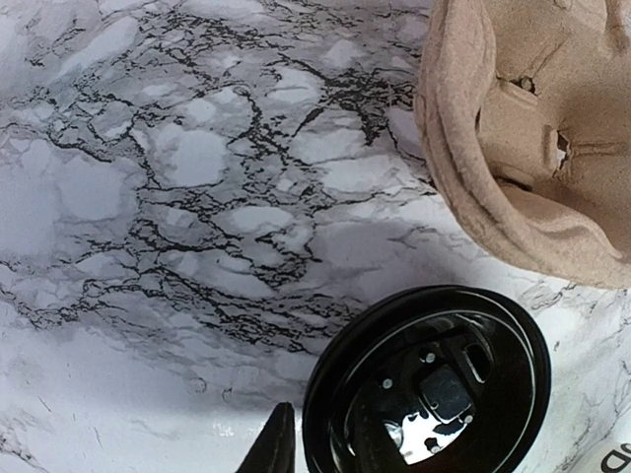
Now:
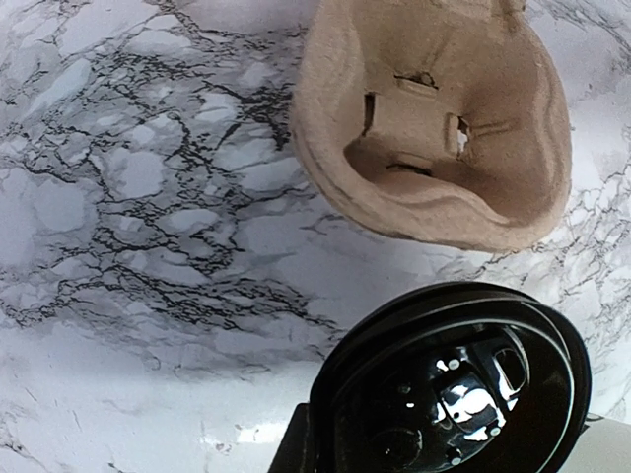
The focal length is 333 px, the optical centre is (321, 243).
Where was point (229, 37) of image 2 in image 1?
[310, 8]
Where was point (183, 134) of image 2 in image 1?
[253, 114]
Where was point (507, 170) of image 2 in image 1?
[609, 197]
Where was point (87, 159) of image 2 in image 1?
[128, 134]
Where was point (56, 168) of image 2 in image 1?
[88, 143]
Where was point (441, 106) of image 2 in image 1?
[540, 117]
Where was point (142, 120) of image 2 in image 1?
[201, 93]
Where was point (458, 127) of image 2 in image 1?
[558, 142]
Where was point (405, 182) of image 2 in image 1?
[532, 204]
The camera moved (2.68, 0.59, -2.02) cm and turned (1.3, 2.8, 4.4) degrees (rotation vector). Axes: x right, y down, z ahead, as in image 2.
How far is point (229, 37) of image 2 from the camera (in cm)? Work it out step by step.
Match in image 1: (310, 8)
Lens distortion: too large to triangulate
Depth ~ 13.5 cm
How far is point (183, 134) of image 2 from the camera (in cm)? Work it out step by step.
Match in image 1: (253, 114)
Lens distortion: too large to triangulate
Depth ~ 13.1 cm
